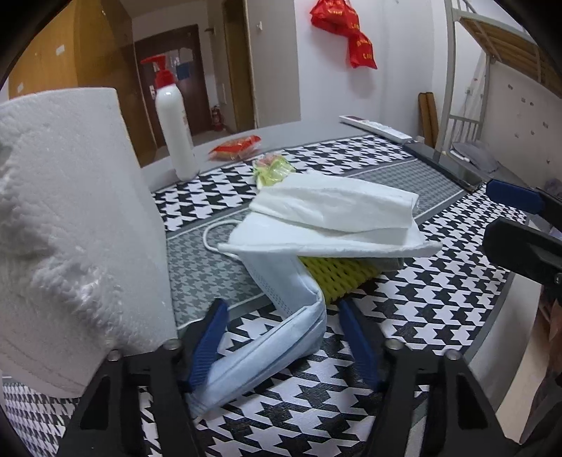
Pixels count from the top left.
How far into the scene is the red packet at (x=235, y=148), counting from the camera (inches)? Answer in a sentence.
Relative to the camera, the red packet at (x=235, y=148) sits at a depth of 12.2 inches.
How far is the light blue face mask at (x=294, y=331) located from the pump bottle at (x=174, y=130) (inches)? Answer in a sentence.
The segment joining the light blue face mask at (x=294, y=331) and the pump bottle at (x=174, y=130) has a length of 11.0 inches.
whether the pump bottle at (x=174, y=130) is farther from the viewer than the spot at (x=141, y=92)
Yes or no?
No
I need to know which is nearer the camera, the light blue face mask at (x=294, y=331) or the houndstooth cloth at (x=439, y=292). Answer in a sentence.
Looking at the light blue face mask at (x=294, y=331) and the houndstooth cloth at (x=439, y=292), the camera sits closer to the light blue face mask.
Which is farther out, the spot at (x=282, y=284) or the spot at (x=350, y=277)? Answer in a sentence.
Between the spot at (x=282, y=284) and the spot at (x=350, y=277), the one lying at greater depth is the spot at (x=350, y=277).
quick check: the spot at (x=357, y=379) or the spot at (x=157, y=357) closer to cam? Answer in a sentence.
Out of the spot at (x=357, y=379) and the spot at (x=157, y=357), closest to the camera is the spot at (x=157, y=357).
depth check: the spot at (x=443, y=252) vs the spot at (x=334, y=252), which is farther
Answer in a sentence.
Of the spot at (x=443, y=252) and the spot at (x=334, y=252), the one farther from the camera is the spot at (x=443, y=252).
I'd like to know the distance between the houndstooth cloth at (x=439, y=292) and the red packet at (x=235, y=148). Report lengths in inches. Answer in a sentence.
The houndstooth cloth at (x=439, y=292) and the red packet at (x=235, y=148) sit about 12.8 inches from each other.
